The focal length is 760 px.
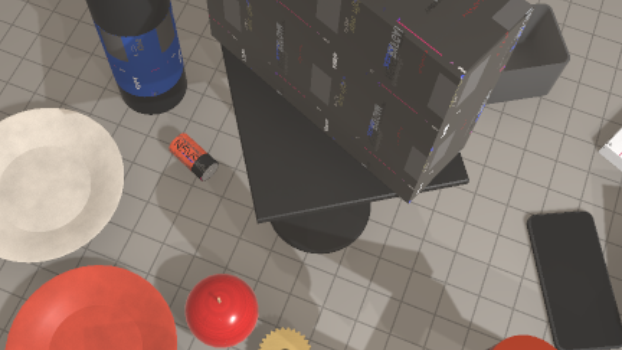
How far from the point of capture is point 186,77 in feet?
2.811

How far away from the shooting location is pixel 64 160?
804 millimetres

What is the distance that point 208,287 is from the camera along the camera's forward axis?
697 mm

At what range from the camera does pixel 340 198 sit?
542 millimetres

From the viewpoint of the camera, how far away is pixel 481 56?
39.3 cm

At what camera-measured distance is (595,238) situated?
789 millimetres

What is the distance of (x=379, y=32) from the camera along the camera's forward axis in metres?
0.412

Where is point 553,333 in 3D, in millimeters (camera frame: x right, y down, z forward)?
(235, 154, 748)

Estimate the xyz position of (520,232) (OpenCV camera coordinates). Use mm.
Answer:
(216, 60, 797)

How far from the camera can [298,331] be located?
72.5 cm

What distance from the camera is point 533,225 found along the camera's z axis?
792mm
